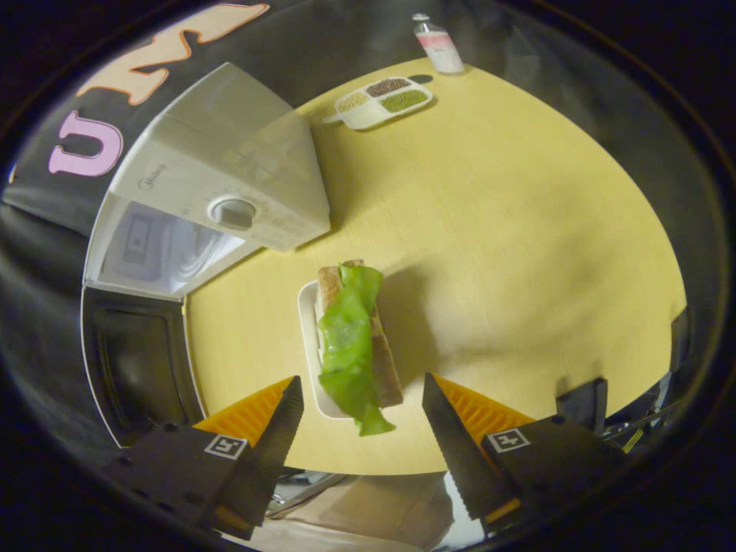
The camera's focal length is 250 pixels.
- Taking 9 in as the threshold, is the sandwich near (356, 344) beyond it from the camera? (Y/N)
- N
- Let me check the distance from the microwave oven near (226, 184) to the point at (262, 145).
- roughly 2.6 in
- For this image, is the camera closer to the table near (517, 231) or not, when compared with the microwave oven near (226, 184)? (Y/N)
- N
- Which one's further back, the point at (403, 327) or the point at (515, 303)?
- the point at (403, 327)
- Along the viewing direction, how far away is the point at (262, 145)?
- roughly 7.6 in
